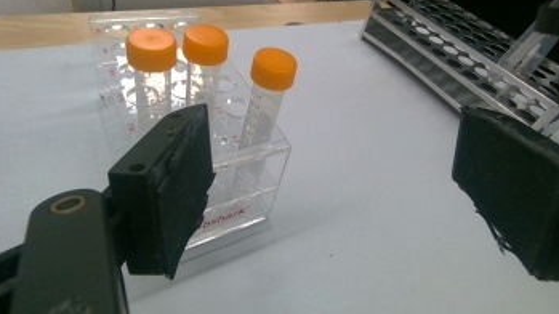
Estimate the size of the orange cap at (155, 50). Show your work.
True size ≈ 1.9 cm
Opposite edges: (127, 50), (175, 50)
Size in pixels = 175 - 127 = 48 px
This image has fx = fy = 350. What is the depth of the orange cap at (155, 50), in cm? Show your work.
Distance from the camera = focal length · true size / size in pixels = 350 · 1.9 / 48 = 13.9 cm
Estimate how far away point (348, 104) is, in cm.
35.6
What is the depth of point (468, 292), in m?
0.229
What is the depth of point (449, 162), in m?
0.325
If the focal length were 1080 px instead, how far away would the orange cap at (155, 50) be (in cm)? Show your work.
Distance from the camera = focal length · true size / size in pixels = 1080 · 1.9 / 48 = 42.8 cm
